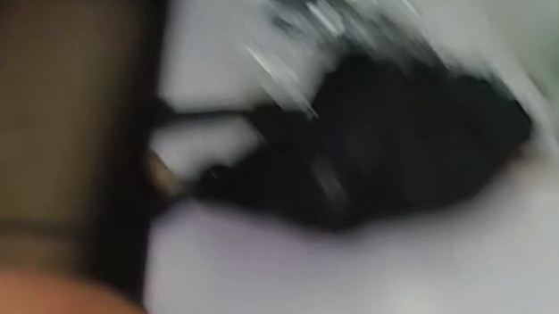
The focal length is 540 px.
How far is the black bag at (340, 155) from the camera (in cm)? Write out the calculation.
Opposite edges: (190, 194), (529, 119)
Actual size ≈ 24.3 cm
Size in pixels = sqrt((529 - 190)^2 + (194 - 119)^2) = 347 px
Distance = focal length * actual size / size in pixels = 540 * 24.3 / 347 = 37.8 cm
